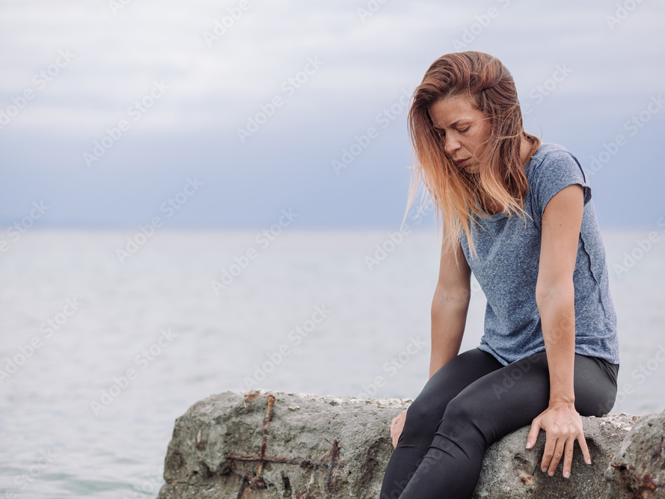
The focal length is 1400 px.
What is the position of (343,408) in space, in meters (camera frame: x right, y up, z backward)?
(0.05, -0.71, -6.22)

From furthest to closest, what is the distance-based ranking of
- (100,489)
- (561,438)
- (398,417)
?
(100,489)
(398,417)
(561,438)

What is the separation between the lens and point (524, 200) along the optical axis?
514 cm

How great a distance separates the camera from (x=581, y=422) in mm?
4713

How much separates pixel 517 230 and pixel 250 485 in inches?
70.7

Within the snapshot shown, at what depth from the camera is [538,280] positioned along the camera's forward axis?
4.96m

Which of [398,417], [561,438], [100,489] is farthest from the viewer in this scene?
[100,489]

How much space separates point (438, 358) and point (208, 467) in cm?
123

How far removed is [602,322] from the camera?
5237mm

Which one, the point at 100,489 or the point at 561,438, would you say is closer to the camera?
the point at 561,438

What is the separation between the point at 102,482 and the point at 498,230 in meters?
6.20

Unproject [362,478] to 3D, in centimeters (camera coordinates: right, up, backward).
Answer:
(12, -92, -564)

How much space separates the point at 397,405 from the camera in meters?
6.57

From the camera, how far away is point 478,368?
5414 millimetres

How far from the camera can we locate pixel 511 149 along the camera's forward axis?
5.18m

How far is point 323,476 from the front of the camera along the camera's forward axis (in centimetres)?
579

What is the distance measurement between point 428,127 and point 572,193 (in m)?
0.85

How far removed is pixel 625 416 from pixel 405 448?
1041mm

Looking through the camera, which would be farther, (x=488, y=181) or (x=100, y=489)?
(x=100, y=489)

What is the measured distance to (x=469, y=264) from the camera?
580 centimetres

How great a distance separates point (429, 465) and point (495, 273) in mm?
1185

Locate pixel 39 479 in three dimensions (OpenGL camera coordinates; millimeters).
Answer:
(-2318, -1815, -11032)

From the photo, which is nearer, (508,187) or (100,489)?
(508,187)
